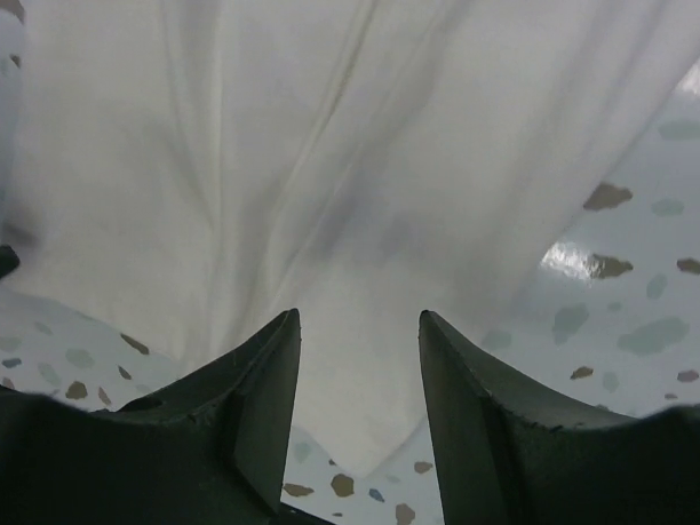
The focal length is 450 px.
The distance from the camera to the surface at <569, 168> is 6.8 inches.
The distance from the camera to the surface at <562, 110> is 6.5 inches.
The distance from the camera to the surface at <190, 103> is 7.8 inches.
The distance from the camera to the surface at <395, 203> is 7.6 inches.
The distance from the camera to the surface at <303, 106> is 7.4 inches.
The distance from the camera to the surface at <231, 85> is 7.5 inches.
